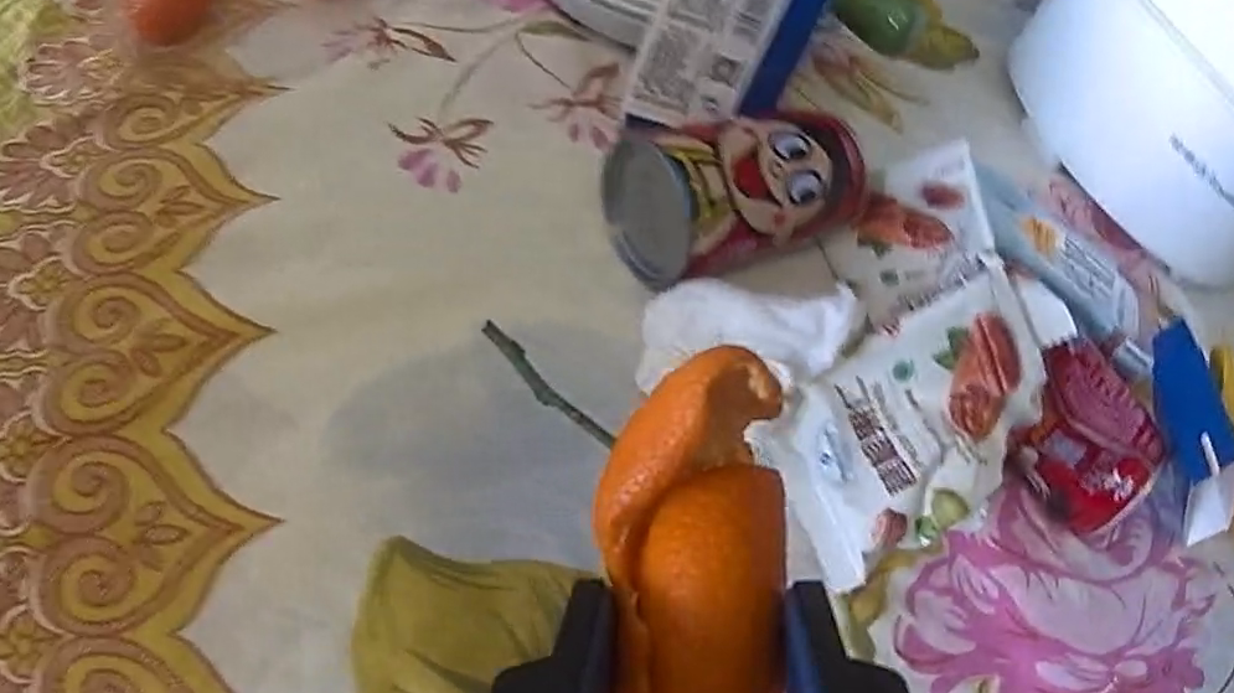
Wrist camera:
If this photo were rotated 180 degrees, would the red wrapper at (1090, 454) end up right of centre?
no
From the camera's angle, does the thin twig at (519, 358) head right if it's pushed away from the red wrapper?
no
